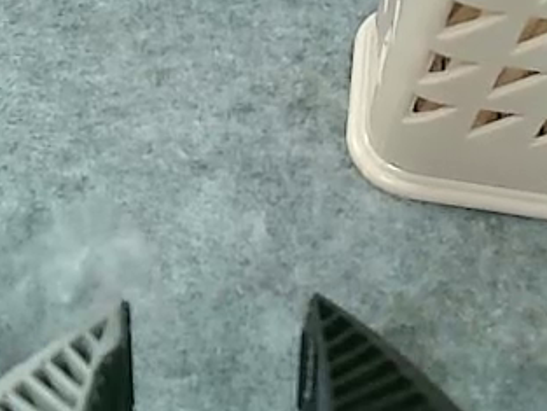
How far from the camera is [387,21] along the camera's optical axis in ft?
0.688

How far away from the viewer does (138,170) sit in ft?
0.707

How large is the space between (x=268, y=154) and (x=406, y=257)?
0.047 m

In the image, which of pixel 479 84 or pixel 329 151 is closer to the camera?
pixel 479 84

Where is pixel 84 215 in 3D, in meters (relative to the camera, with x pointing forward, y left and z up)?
(0.206, 0.050, -0.003)

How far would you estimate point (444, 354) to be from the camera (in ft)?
0.648

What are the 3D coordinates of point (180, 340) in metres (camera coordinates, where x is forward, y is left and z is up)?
(0.192, 0.023, -0.033)

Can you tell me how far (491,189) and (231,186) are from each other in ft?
0.231

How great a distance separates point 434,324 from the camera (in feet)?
0.661

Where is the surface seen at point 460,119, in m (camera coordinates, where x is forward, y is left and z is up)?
(0.197, -0.046, 0.021)

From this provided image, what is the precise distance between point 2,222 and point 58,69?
5.4cm

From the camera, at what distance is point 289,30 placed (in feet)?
0.815

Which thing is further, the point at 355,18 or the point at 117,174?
the point at 355,18

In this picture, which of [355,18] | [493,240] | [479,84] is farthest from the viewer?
[355,18]

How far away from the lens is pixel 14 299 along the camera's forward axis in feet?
0.631

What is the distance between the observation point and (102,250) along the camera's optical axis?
20.2cm

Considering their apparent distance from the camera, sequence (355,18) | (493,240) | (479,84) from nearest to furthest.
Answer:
(479,84) → (493,240) → (355,18)

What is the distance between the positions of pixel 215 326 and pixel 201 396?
1.8 cm

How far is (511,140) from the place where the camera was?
0.660 ft

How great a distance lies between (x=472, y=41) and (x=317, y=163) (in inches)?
2.48

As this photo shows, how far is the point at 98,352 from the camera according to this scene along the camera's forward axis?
11.1cm

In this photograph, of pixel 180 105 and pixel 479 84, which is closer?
pixel 479 84

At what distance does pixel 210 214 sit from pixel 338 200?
35mm
